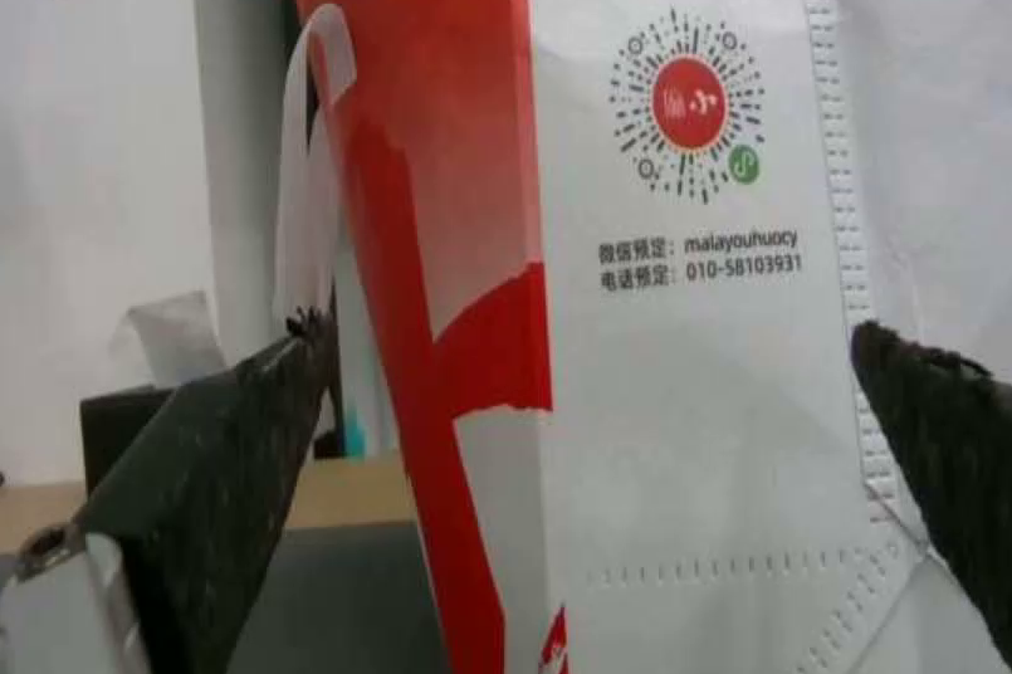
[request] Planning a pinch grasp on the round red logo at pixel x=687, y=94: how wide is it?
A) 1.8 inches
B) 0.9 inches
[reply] B
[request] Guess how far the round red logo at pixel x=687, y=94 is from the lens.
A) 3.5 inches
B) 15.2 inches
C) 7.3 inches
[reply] C
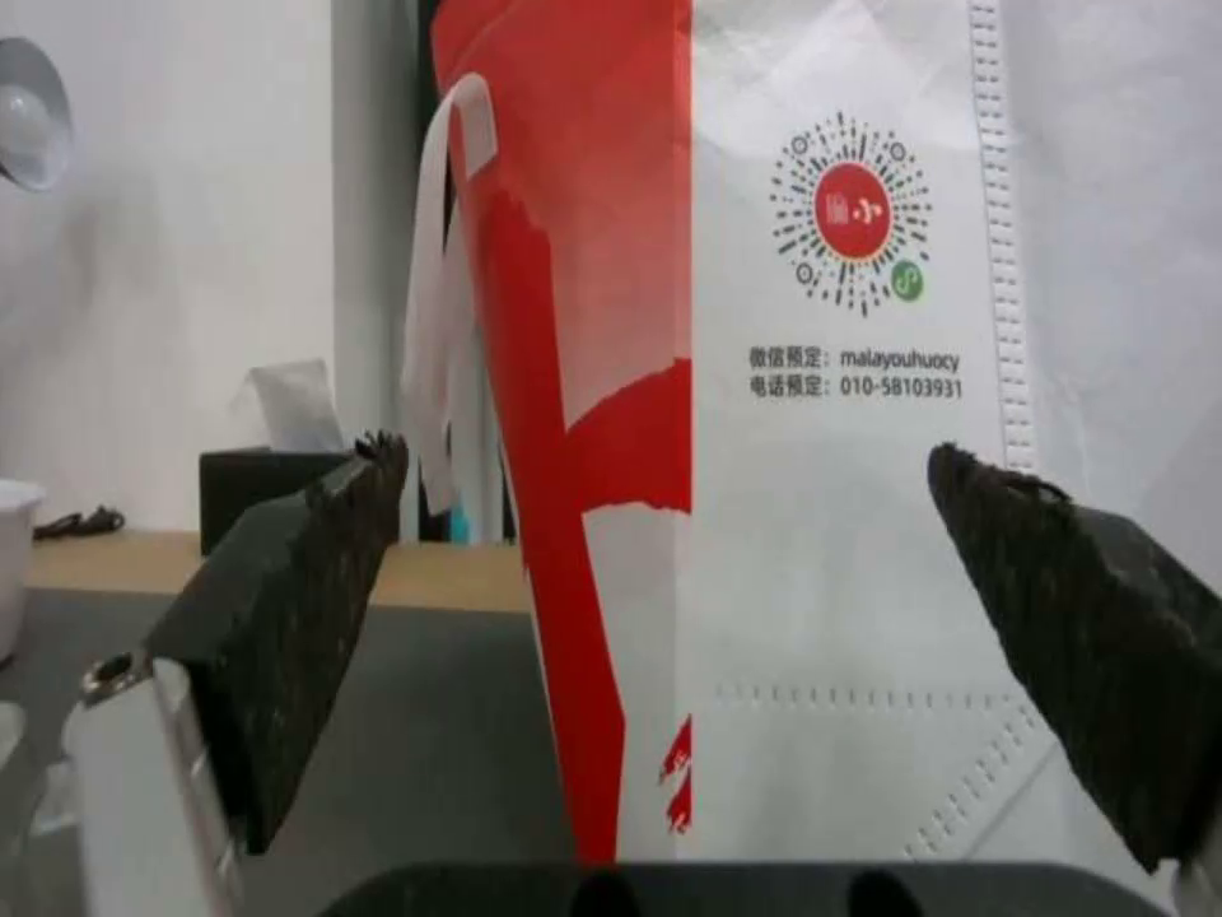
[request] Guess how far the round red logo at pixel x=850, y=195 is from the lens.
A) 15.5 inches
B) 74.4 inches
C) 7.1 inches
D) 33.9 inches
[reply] C
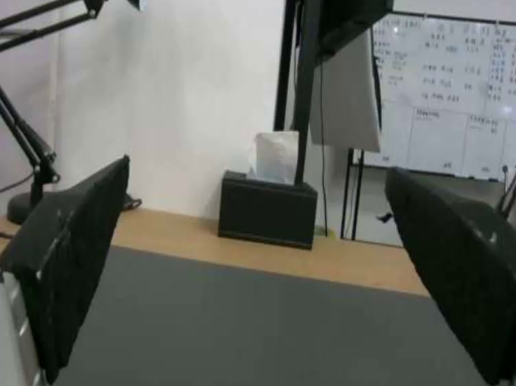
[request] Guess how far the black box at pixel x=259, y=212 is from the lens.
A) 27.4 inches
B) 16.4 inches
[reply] A
